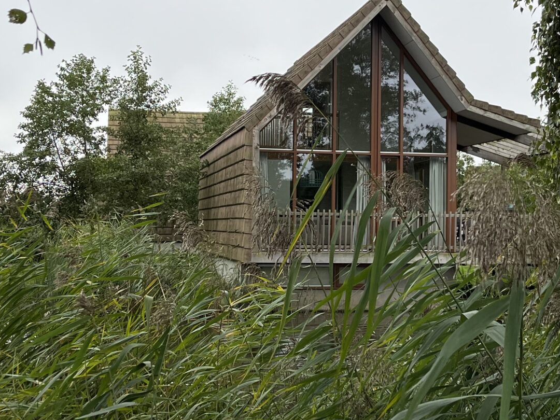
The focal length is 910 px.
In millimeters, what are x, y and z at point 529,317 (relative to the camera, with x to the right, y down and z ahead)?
(754, 325, 2707)

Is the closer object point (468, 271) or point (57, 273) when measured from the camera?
point (468, 271)

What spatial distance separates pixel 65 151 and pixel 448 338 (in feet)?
92.8

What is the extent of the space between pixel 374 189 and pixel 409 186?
10cm

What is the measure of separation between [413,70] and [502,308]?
15579 mm

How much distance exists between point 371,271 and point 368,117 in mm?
14807

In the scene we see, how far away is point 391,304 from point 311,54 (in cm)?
1306

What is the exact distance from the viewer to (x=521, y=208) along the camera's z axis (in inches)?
99.4

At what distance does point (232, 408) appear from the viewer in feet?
10.4

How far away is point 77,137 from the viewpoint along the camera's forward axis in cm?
2948

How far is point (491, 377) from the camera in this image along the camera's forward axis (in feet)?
7.78

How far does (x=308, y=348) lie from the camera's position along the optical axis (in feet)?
10.6

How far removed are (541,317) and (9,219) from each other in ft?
11.8

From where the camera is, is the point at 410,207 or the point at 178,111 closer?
the point at 410,207

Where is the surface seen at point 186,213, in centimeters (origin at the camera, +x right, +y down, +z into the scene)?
(-60, 2, 589)

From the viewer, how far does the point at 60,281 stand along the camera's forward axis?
15.3 feet

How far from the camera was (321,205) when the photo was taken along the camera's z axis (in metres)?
16.7

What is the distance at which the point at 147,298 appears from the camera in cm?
329

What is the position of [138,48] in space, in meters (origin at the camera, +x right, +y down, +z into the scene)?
(-4.57, -5.27, 29.71)

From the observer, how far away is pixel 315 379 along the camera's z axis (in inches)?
104

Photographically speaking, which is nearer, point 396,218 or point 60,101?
point 396,218

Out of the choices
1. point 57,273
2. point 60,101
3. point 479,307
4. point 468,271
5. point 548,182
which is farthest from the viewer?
point 60,101

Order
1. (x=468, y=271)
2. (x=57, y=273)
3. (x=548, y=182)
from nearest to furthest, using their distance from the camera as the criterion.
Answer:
(x=468, y=271), (x=57, y=273), (x=548, y=182)
